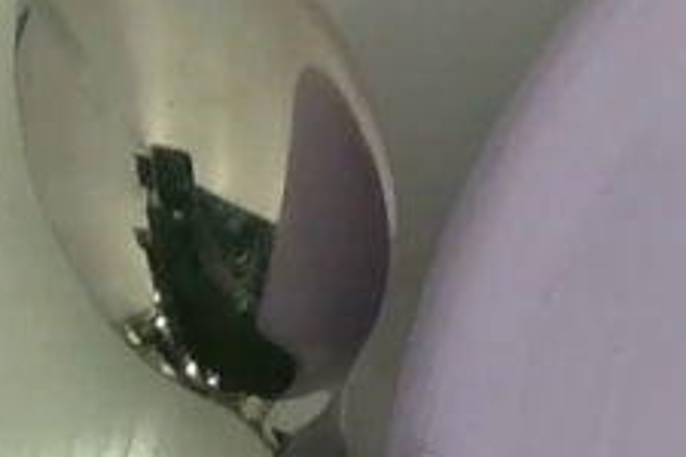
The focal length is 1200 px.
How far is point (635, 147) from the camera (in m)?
0.153
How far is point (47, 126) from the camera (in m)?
0.137
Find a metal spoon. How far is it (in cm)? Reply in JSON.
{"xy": [208, 172], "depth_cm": 14.3}
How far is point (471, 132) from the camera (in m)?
0.166
